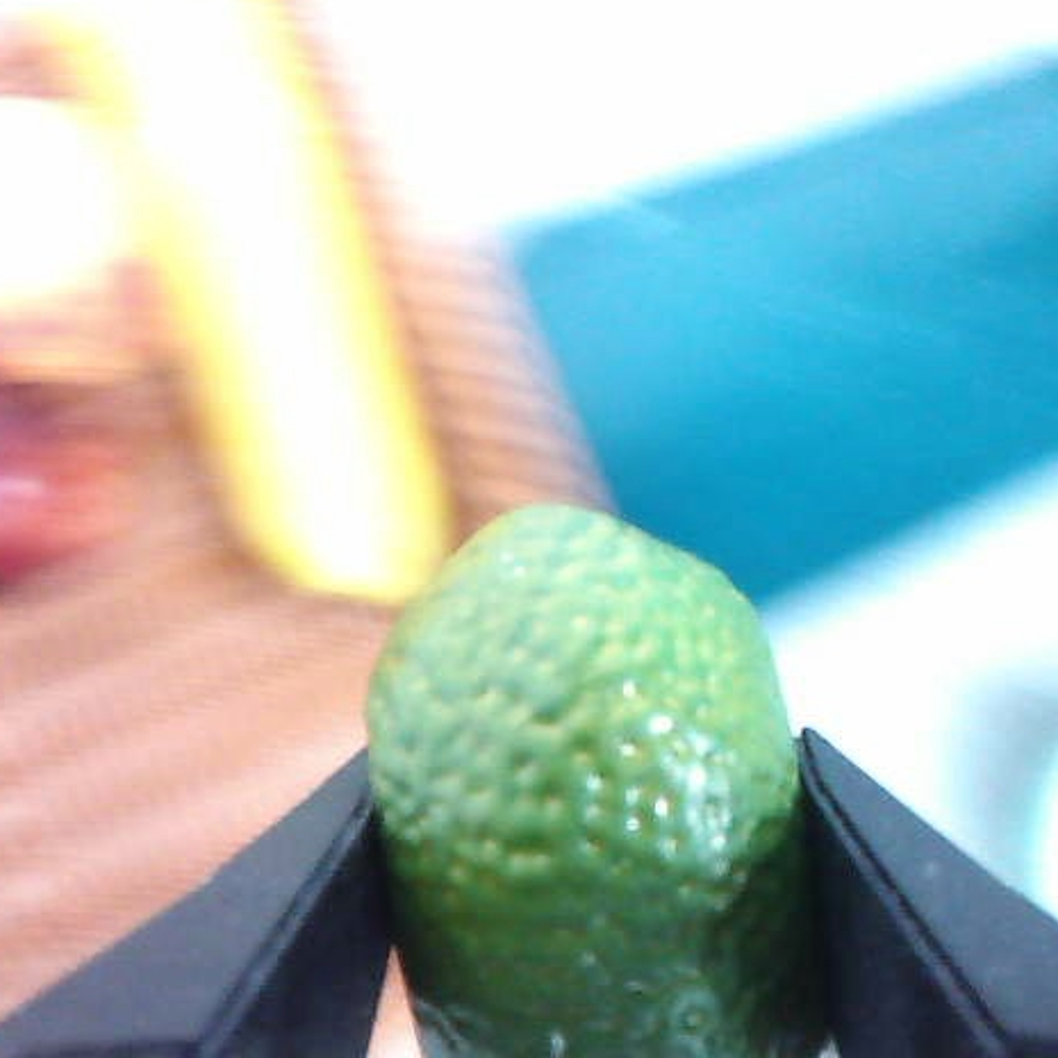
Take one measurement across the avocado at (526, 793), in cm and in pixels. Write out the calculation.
Actual span ≈ 4.2 cm
Opposite edges: (375, 806), (799, 770)
Apparent span = √((799 − 375)² + (806 − 770)²) = 426 px
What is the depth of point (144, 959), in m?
0.077
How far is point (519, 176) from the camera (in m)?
0.360
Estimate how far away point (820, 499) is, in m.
0.343
